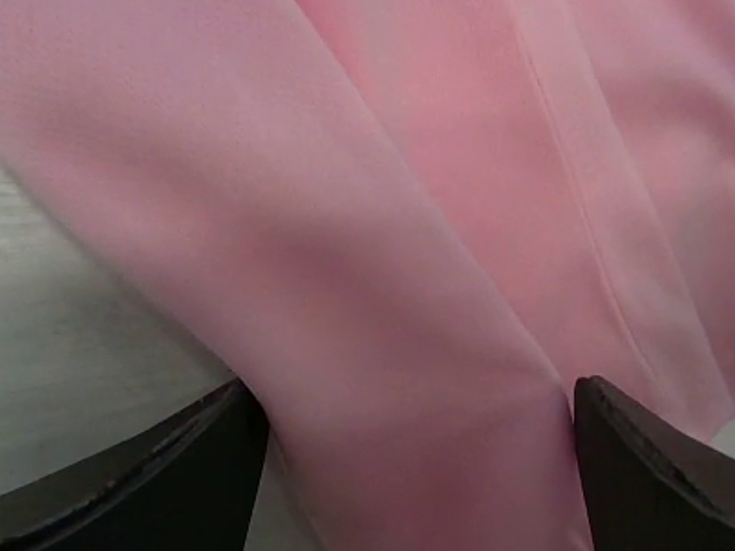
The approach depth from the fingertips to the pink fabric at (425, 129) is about 57 mm.
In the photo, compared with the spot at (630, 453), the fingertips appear higher.
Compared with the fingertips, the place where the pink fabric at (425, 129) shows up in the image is higher.
